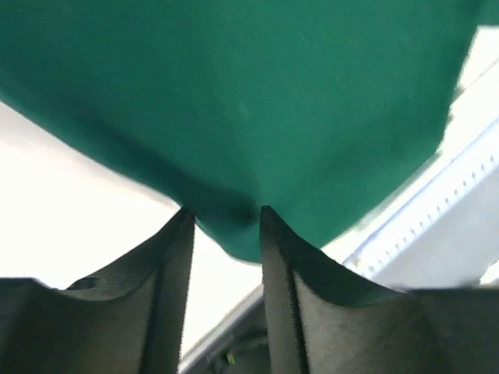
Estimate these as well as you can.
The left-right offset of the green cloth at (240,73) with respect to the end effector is 0.5 cm right.
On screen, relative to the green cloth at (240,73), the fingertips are lower.
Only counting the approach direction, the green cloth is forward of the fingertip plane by 3.7 cm.
